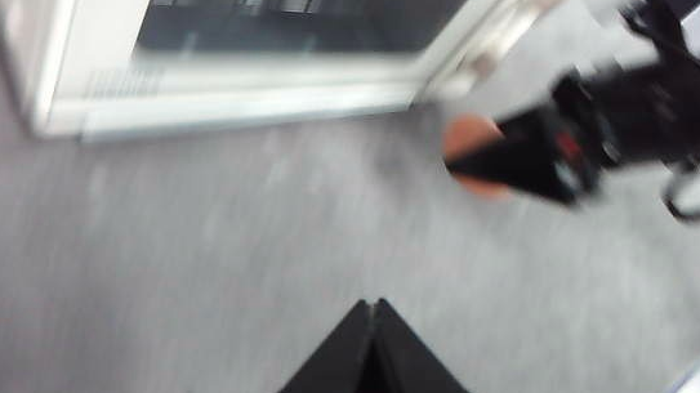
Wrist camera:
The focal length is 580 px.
Query: Would the gripper have to move left or right to meet the oven at (248,89)?
(A) left
(B) right
Result: A
Query: Moving forward 0.59 m along where it's aimed, does the hand stay short of the oven at (248,89)?
(A) No
(B) Yes
Result: A
